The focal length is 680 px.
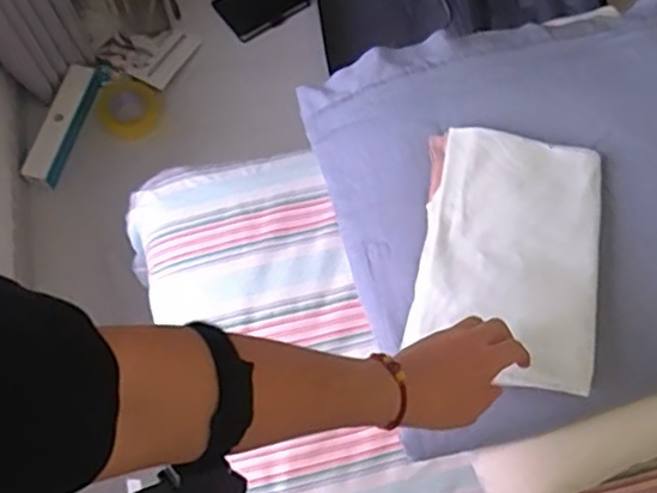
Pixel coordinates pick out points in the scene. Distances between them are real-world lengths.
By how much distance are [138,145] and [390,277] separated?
1091 mm

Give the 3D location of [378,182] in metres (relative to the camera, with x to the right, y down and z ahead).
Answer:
(0.060, -0.076, 0.813)

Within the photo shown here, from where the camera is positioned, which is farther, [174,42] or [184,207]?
[174,42]

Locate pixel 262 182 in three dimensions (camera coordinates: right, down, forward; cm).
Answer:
(-10.3, -10.0, 107.7)

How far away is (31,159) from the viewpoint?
5.227 ft

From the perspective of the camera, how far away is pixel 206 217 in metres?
1.07

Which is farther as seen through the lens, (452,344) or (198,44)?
(198,44)

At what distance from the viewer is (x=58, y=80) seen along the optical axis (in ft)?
5.39

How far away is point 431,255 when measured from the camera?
0.74m

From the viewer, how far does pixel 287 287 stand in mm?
1010

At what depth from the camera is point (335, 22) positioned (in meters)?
1.86

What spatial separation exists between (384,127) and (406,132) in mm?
28

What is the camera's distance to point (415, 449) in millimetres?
733

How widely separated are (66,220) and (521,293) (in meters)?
1.22

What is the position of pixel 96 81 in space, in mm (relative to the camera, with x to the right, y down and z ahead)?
(-555, -395, 1666)

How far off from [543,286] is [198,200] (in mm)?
581

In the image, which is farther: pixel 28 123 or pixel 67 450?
pixel 28 123

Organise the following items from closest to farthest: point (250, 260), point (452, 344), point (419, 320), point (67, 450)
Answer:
point (67, 450) → point (452, 344) → point (419, 320) → point (250, 260)

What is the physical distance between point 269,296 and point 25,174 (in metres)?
0.87

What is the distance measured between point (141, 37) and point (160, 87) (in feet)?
0.46

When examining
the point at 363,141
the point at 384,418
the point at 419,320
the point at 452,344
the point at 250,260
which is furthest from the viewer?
the point at 250,260

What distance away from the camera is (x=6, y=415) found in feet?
1.09

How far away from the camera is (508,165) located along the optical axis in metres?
0.76
